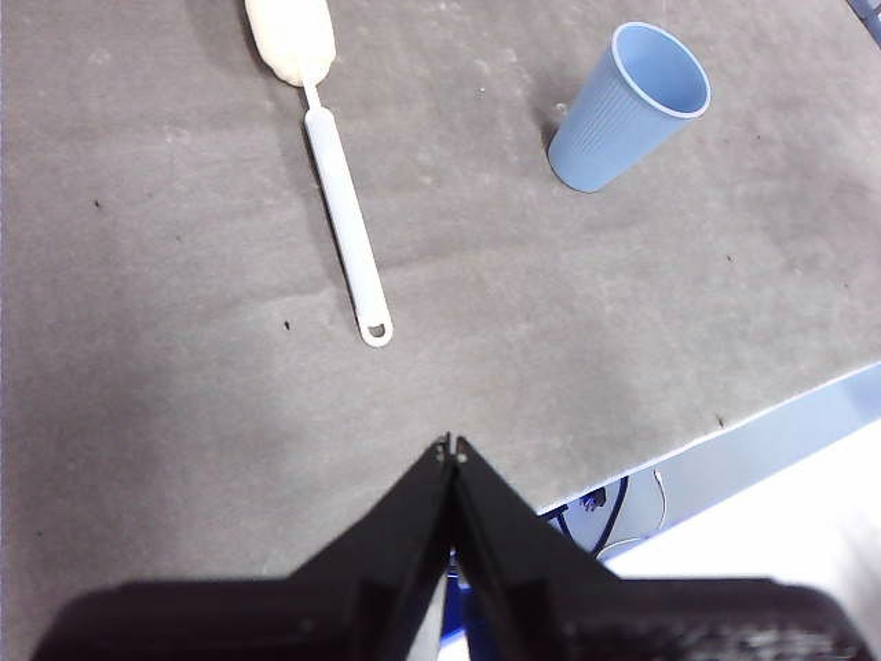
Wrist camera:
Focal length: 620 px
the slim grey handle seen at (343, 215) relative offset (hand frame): 2.6 inches to the left, 0.1 inches up, 10.9 inches forward
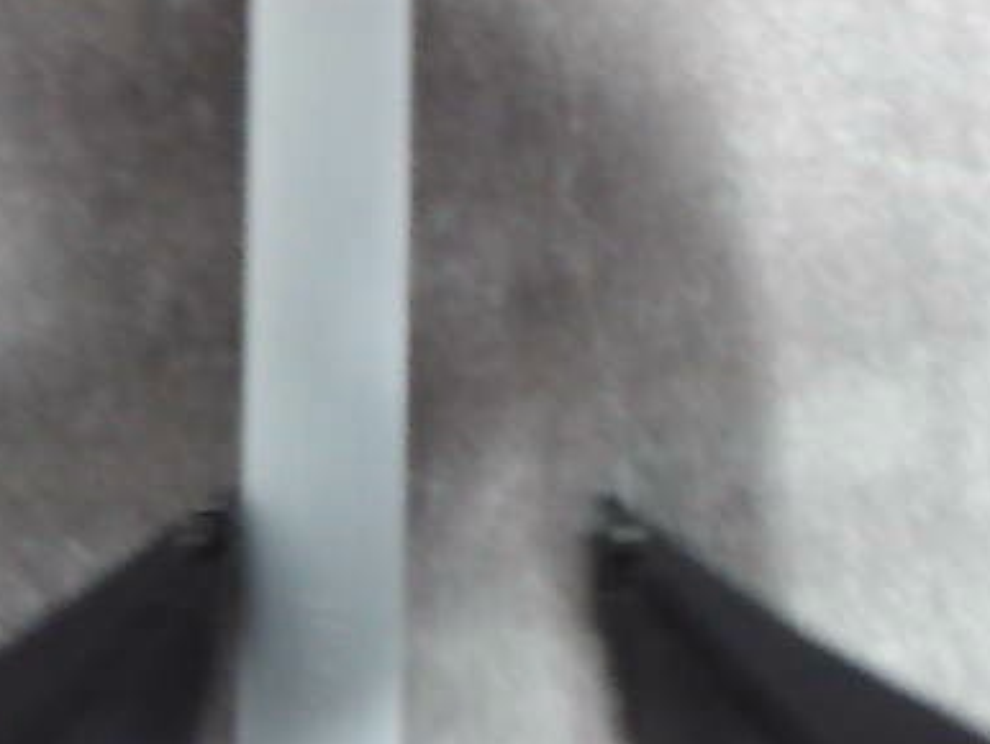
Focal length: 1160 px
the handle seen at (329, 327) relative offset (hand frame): 0.3 inches to the left, 1.0 inches up, 0.0 inches forward
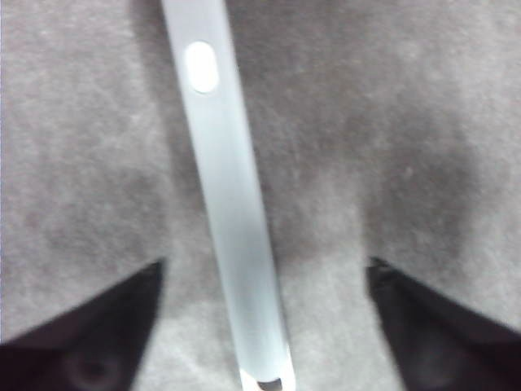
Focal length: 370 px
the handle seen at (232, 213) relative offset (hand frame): 0.5 inches to the left, 0.8 inches up, 0.1 inches forward
